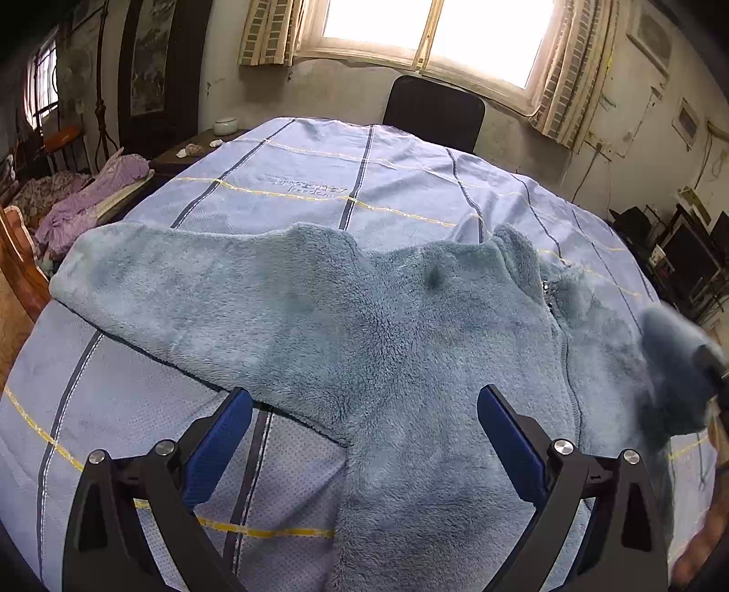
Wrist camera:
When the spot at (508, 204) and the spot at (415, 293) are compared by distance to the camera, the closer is the spot at (415, 293).
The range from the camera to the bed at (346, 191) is 0.29 meters.
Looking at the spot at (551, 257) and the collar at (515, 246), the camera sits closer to the collar at (515, 246).
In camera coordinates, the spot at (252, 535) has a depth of 0.09 meters.
